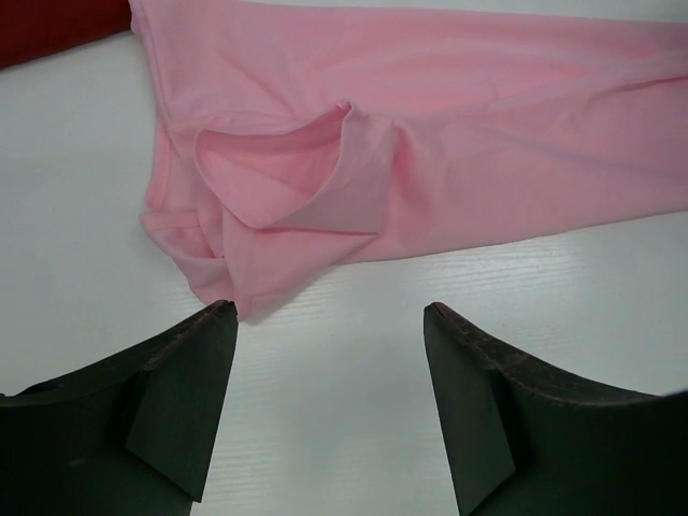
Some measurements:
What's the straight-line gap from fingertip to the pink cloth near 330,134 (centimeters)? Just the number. 18.6
